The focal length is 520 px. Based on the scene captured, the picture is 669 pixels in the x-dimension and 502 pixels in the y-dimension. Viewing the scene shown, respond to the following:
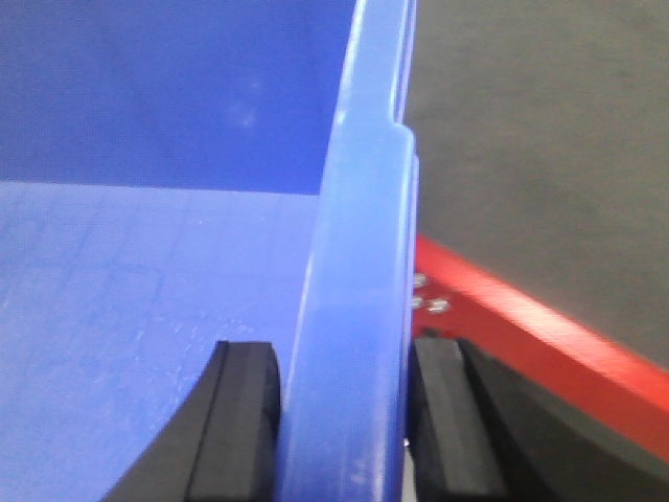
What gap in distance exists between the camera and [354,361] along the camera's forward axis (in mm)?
102

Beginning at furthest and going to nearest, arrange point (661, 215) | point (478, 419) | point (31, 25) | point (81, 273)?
point (661, 215), point (81, 273), point (31, 25), point (478, 419)

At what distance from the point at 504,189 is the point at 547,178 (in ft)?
0.173

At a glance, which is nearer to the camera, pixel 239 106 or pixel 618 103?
pixel 239 106

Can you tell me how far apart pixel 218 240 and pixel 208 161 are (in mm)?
48

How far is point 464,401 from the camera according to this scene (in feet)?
0.294

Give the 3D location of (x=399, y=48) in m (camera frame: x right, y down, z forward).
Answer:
(0.021, -0.059, 0.164)

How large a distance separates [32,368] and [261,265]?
0.137 metres

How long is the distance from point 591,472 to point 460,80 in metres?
0.662

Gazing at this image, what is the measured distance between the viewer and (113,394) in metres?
0.274

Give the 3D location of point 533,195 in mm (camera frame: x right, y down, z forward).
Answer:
(212, -42, 551)

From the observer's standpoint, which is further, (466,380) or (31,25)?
(31,25)

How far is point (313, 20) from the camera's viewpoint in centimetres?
22.9

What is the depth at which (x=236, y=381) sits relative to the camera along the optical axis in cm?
9.4

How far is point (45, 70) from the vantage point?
0.261 meters

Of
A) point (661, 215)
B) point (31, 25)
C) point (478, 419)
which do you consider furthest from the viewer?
point (661, 215)

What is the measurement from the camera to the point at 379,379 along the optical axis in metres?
0.099

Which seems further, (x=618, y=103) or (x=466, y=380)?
(x=618, y=103)

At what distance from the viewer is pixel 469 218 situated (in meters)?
0.524

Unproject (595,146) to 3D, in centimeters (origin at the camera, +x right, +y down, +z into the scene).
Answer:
(29.9, -10.0, 59.7)

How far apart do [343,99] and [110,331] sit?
0.214 m

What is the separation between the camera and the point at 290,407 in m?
0.096

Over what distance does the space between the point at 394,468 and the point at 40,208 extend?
0.329 meters
